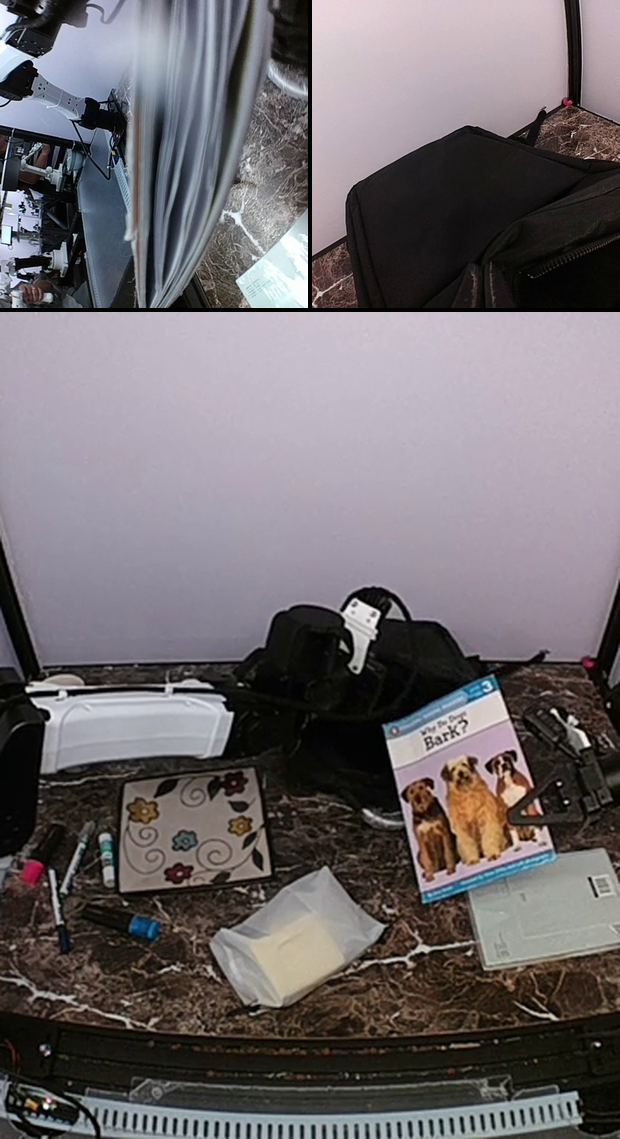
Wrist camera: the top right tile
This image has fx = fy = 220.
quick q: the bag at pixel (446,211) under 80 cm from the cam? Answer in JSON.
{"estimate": true}
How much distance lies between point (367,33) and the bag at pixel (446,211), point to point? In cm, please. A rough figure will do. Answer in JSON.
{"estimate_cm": 30}
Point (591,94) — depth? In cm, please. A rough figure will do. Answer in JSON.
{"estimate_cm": 56}
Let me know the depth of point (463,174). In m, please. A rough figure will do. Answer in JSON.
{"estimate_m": 0.37}
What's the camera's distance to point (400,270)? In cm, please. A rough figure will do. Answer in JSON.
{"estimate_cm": 27}
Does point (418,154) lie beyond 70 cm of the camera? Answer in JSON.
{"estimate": false}
